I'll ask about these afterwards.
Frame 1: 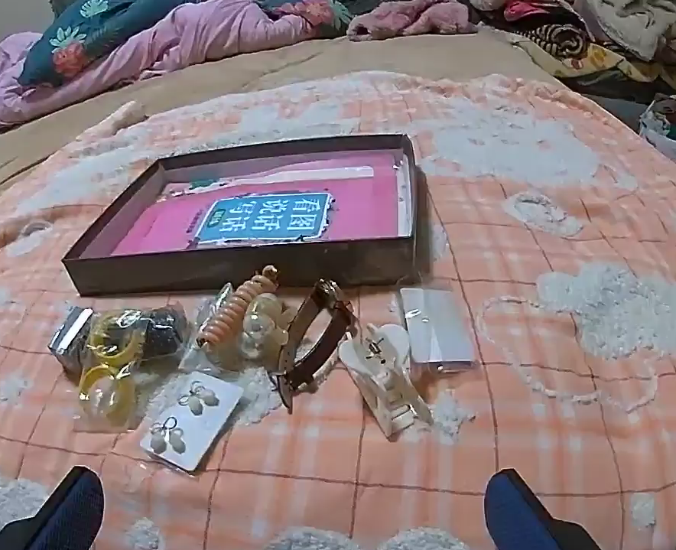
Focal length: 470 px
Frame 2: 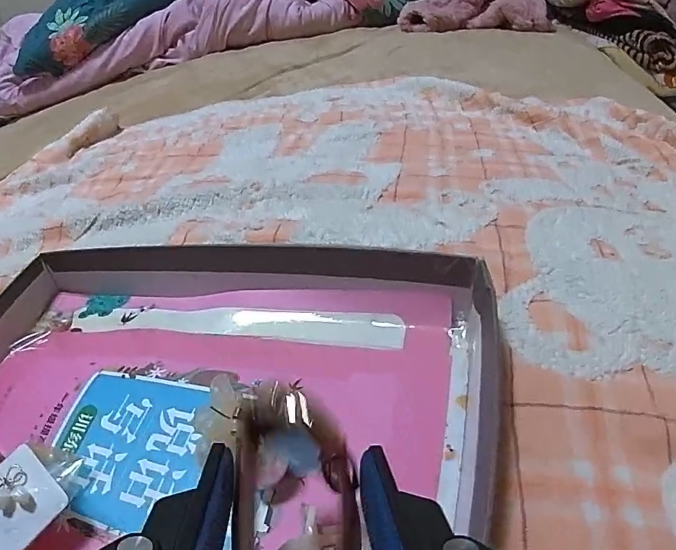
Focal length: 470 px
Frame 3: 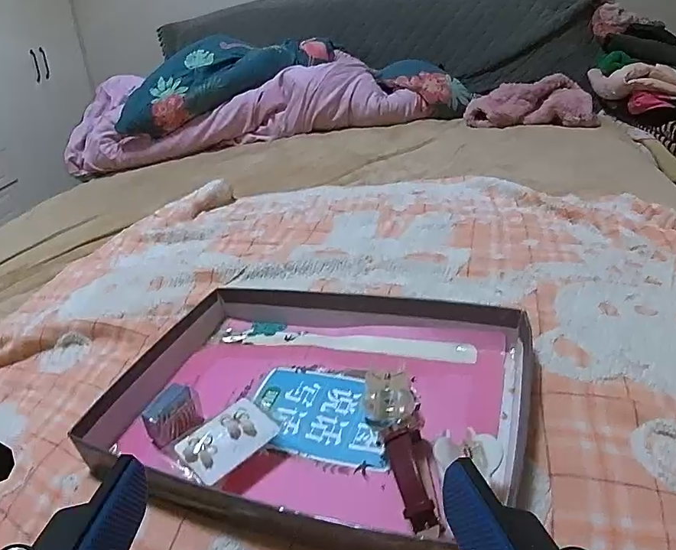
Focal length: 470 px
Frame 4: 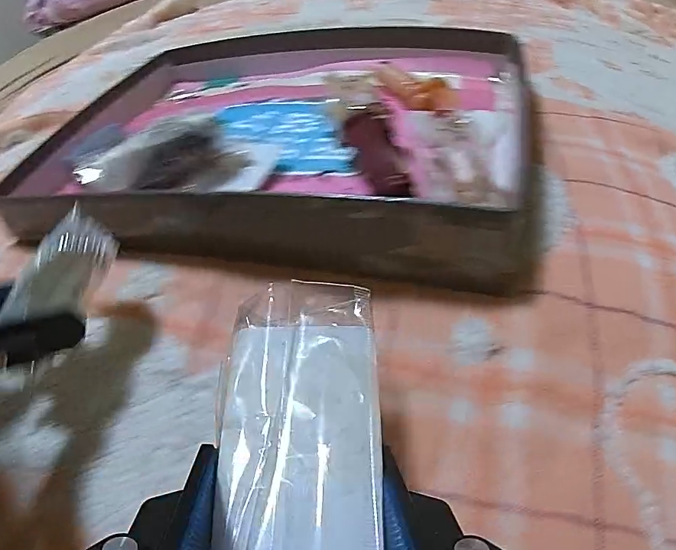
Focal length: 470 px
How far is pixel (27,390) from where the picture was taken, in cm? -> 17.7 cm
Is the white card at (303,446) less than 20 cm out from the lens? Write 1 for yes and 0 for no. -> 1
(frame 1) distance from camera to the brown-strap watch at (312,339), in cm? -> 31.6 cm
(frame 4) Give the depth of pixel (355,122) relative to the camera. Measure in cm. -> 21.2 cm
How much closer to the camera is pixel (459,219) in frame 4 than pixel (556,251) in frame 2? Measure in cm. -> 13.8 cm
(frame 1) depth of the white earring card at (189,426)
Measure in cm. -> 25.6 cm
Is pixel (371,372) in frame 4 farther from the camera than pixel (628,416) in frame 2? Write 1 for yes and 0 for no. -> 0
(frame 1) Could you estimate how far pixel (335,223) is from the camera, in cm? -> 42.7 cm
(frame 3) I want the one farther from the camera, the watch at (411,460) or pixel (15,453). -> Pixel (15,453)
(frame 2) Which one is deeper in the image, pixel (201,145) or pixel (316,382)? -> Pixel (201,145)
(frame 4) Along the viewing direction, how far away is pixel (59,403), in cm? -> 17.0 cm
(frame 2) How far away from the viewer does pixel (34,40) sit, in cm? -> 111.3 cm
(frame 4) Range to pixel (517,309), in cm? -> 16.4 cm
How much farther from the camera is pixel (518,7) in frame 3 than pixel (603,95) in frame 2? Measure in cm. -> 106.4 cm
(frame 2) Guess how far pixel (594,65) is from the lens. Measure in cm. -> 76.9 cm
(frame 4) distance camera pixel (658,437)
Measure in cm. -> 11.9 cm
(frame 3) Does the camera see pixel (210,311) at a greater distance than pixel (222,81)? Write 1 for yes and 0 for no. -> 0
